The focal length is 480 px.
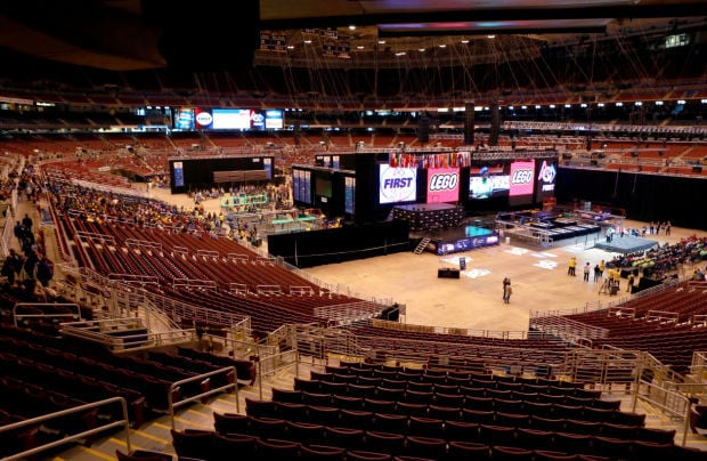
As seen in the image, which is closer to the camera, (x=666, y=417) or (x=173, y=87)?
(x=666, y=417)

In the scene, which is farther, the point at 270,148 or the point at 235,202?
the point at 270,148

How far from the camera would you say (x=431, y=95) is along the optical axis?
238 ft

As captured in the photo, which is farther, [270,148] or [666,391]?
[270,148]

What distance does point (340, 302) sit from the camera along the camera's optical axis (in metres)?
18.4

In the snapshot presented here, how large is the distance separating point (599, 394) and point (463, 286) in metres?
16.0

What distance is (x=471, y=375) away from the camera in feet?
31.9

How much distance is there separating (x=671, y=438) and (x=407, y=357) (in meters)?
6.47

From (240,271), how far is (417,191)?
718 inches

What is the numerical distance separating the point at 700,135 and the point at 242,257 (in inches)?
1782

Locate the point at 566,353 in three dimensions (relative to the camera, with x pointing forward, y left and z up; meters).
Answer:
(11.11, -4.91, -2.83)

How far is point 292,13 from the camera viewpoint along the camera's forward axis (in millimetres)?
4863

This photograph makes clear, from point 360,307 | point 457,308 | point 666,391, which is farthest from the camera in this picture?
point 457,308

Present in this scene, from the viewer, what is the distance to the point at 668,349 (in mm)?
12453

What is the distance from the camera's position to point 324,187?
1463 inches

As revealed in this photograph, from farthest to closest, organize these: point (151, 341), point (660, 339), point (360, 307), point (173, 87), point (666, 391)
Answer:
point (173, 87), point (360, 307), point (660, 339), point (151, 341), point (666, 391)

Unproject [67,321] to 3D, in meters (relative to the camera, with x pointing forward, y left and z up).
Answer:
(9.94, 5.90, -1.87)

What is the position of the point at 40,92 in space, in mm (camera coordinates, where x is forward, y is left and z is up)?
(53875, 35052, 15387)

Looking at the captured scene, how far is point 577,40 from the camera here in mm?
57312

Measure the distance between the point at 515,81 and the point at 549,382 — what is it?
6208cm

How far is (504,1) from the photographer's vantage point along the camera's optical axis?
448 cm

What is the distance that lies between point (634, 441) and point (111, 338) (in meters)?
7.93

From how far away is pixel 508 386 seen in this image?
8.76 metres
